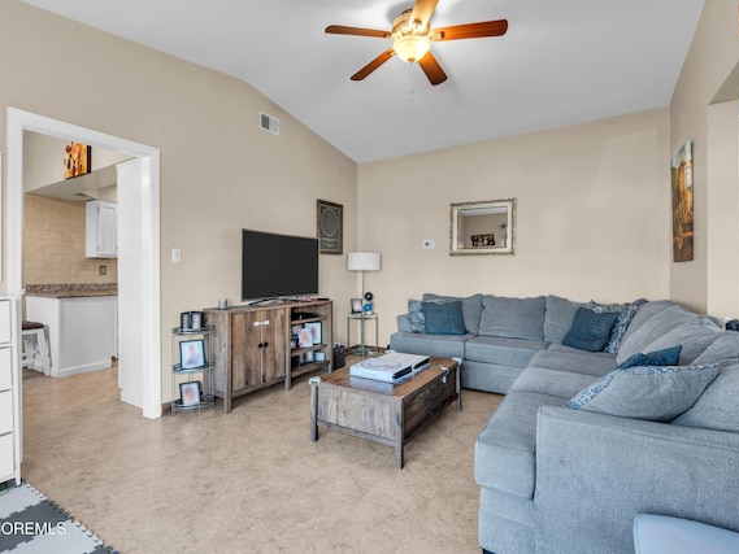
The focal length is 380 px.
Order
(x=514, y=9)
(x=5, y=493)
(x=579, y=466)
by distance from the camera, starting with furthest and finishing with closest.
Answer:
(x=514, y=9) → (x=5, y=493) → (x=579, y=466)

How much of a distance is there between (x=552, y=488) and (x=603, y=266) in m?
3.40

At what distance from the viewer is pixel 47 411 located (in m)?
2.98

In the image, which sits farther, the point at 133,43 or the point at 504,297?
the point at 504,297

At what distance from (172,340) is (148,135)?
1664mm

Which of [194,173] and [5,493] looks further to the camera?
[194,173]

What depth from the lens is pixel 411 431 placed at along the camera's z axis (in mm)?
2372

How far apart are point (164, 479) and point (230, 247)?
2.09m

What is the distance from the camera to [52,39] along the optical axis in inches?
93.3

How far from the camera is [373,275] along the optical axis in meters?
5.47

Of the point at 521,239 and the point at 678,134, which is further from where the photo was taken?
the point at 521,239

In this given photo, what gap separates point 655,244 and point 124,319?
16.4ft

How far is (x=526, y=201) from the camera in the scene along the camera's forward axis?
446 cm

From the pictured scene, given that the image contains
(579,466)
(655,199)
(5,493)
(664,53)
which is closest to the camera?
(579,466)

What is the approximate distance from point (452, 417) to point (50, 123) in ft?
11.4

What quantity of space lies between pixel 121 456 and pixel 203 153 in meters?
2.45

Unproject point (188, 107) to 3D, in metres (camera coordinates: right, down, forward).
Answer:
(-1.56, -1.46, 3.21)

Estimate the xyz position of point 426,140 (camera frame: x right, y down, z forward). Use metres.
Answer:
(0.69, -1.68, 4.73)

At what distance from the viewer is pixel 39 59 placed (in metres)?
2.31

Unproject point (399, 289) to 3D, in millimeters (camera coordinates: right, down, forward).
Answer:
(399, 178, 5271)

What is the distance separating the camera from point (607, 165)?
4065 millimetres

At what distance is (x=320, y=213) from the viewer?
188 inches

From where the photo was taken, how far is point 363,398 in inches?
91.8
